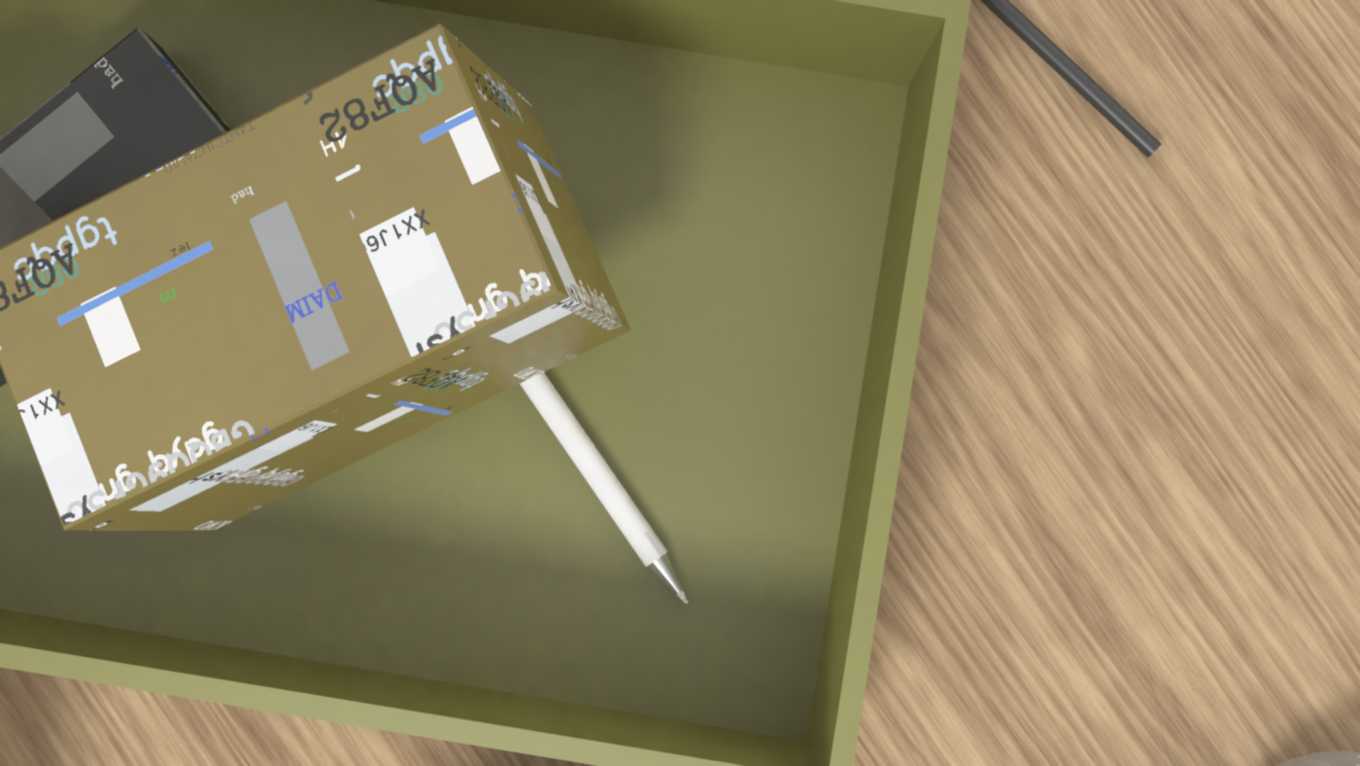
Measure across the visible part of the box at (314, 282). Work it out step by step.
Real size ≈ 14.1 cm
Endpoints: (22, 422), (558, 166)
Apparent size = √((558 - 22)² + (422 - 166)²) = 594 px
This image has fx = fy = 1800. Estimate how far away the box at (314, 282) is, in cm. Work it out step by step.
Depth = focal length × real size / apparent size = 1800 × 14.1 / 594 = 42.7 cm
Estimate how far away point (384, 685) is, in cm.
47.5
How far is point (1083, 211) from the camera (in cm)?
51.9
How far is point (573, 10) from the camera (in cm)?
49.6
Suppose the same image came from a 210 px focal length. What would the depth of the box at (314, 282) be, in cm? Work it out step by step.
Depth = focal length × real size / apparent size = 210 × 14.1 / 594 = 5.0 cm
